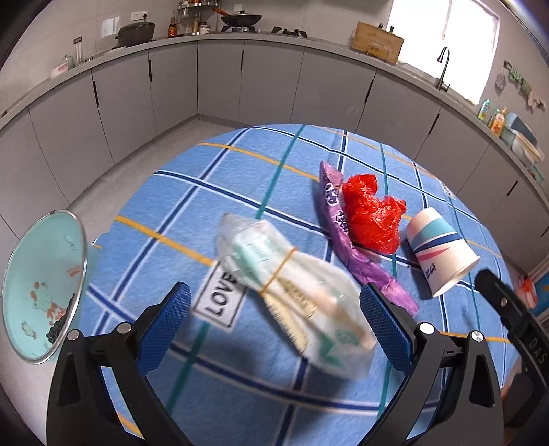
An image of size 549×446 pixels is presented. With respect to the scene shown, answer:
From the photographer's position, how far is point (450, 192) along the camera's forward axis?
0.314 m

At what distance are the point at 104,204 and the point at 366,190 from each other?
51.05 inches

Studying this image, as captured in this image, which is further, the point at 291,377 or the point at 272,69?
the point at 272,69

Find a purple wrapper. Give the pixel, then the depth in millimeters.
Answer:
(343, 233), 193 millimeters

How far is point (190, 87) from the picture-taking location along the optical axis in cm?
127.7

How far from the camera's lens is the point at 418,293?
18.2 cm

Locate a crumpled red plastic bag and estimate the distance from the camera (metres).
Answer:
(372, 216), 0.179 metres

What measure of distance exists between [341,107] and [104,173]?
4.927ft

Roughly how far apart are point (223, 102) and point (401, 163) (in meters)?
1.460

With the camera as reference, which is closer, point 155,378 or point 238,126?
point 155,378

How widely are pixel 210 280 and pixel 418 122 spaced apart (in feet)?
4.347

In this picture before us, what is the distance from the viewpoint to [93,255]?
0.496 ft

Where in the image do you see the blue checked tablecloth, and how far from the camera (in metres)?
(240,178), 0.242 metres

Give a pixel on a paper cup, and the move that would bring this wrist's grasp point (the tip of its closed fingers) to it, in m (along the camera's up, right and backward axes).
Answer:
(439, 254), offset (0.006, 0.166, -0.034)

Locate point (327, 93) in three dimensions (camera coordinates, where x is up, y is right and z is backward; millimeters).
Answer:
(785, 312, -1054)

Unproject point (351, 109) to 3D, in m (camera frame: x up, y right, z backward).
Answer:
(0.690, 0.453, -1.065)

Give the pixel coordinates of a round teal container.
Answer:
(41,285)

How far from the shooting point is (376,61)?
77.9cm

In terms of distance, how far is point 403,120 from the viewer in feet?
3.132

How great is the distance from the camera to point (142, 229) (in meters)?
0.175

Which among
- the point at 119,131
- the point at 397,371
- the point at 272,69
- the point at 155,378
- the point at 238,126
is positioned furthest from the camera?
the point at 238,126

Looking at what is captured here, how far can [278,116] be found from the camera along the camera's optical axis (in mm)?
1310
